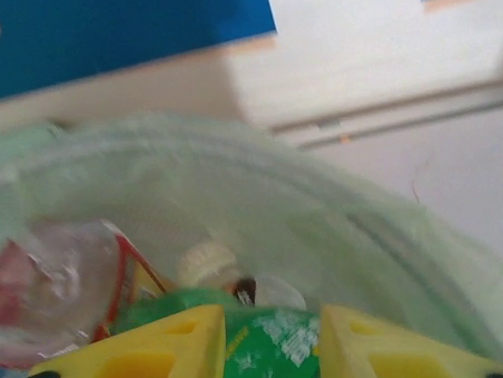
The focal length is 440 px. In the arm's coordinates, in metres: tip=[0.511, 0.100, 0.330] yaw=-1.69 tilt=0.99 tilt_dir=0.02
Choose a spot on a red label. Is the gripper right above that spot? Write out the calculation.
Red label: pixel (47, 293)
Spot straight below the gripper: (293, 346)
Gap right in the picture ≈ -0.101 m
Gap up in the picture ≈ 0.024 m
Picture right, in the arm's axes = (cos(yaw), sin(yaw)) = (cos(-1.69), sin(-1.69)) = (-0.119, -0.993)
Picture up, in the arm's axes = (-sin(yaw), cos(yaw)) = (0.993, -0.119)
Move = gap right × picture right + gap up × picture up = -0.101 × (-0.119, -0.993) + 0.024 × (0.993, -0.119) = (0.036, 0.097) m
Goal = tip + move = (0.511, 0.100) + (0.036, 0.097) = (0.547, 0.197) m
Length of the move = √(0.036² + 0.097²) = 0.103 m
Lined up (within 0.02 m)? 0.103 ≥ 0.02, so no
